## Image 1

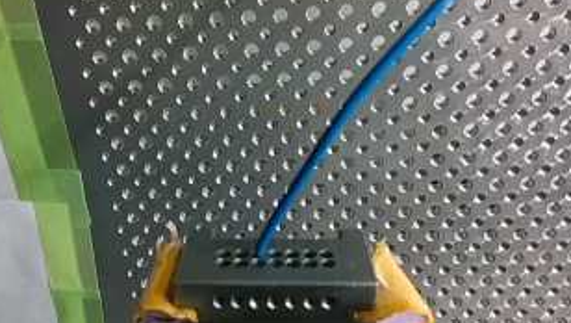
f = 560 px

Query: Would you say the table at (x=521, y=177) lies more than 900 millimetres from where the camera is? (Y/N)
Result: N
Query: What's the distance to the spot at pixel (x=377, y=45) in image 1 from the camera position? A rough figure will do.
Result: 355 millimetres.
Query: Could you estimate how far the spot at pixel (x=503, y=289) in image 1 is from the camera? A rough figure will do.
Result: Depth: 423 millimetres.
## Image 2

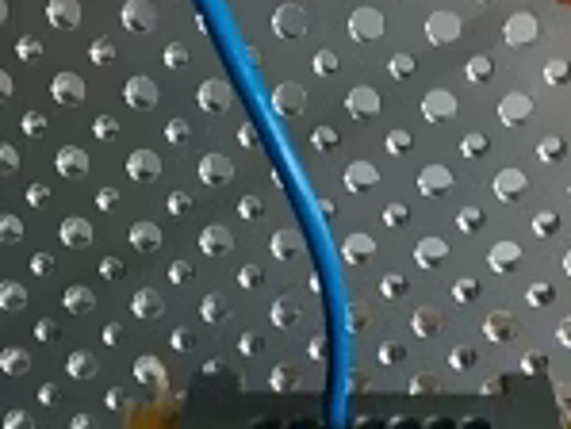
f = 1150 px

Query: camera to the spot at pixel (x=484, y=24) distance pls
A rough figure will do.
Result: Maybe 295 millimetres.
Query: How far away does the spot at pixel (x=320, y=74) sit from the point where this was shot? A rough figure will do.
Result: Around 305 millimetres.
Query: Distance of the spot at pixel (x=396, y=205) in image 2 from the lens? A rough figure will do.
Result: About 314 millimetres.
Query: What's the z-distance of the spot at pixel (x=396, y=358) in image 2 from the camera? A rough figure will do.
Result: Maybe 324 millimetres.
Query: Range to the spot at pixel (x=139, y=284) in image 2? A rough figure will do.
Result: 328 millimetres.
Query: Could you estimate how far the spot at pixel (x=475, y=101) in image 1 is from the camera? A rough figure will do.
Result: It's about 368 millimetres away.
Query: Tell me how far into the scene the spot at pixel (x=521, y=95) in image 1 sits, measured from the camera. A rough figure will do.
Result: Roughly 363 millimetres.
